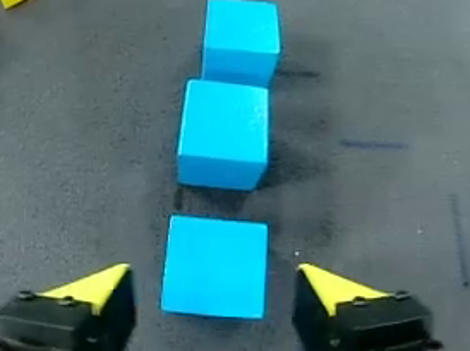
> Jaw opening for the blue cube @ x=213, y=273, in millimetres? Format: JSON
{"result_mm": 29}
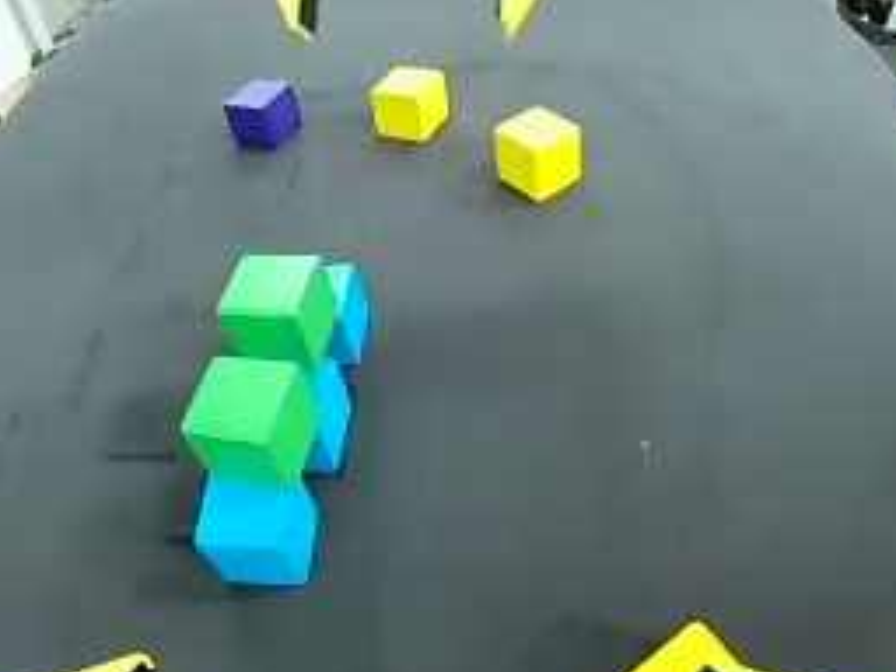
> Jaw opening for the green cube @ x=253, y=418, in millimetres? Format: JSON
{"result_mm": 40}
